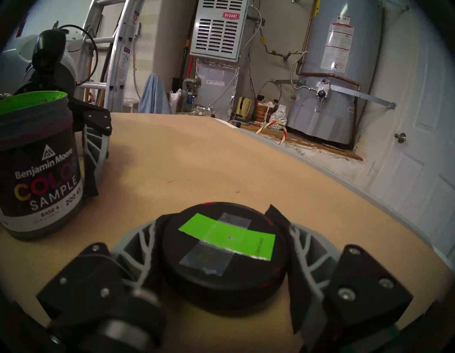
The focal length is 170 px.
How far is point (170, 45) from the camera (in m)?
1.361
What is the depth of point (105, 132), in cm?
15.1
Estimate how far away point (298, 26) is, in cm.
148.9
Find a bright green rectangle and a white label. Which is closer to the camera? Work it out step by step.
Bright green rectangle: at (245, 242), depth ~ 8.8 cm
White label: at (338, 42), depth ~ 107.8 cm
Depths: 8.8 < 107.8
Answer: bright green rectangle
